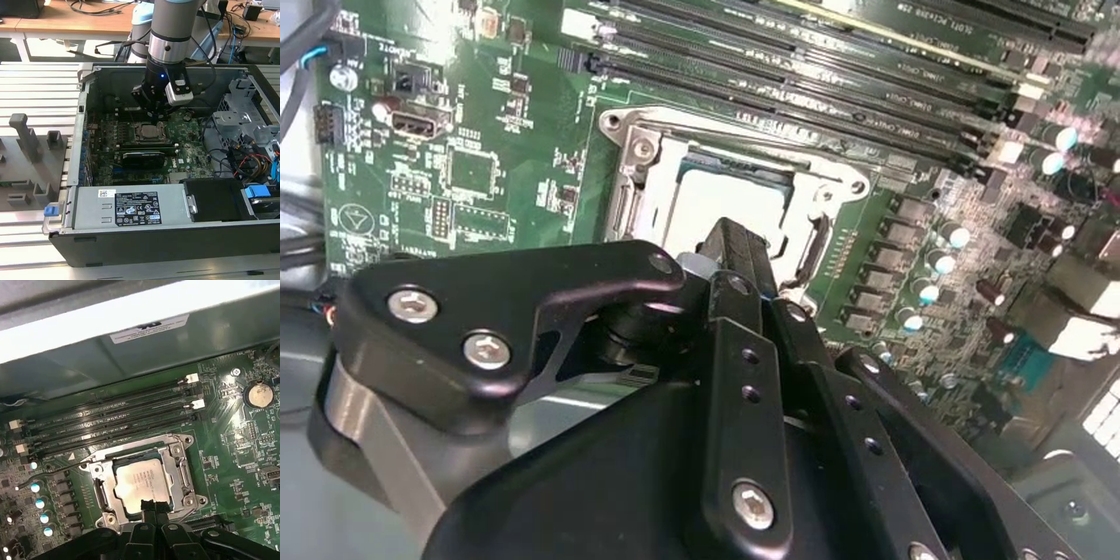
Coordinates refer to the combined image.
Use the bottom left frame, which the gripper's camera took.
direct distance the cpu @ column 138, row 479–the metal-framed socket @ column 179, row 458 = 4 centimeters
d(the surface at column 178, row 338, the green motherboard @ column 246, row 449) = 13 centimeters
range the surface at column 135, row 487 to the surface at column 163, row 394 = 8 centimeters
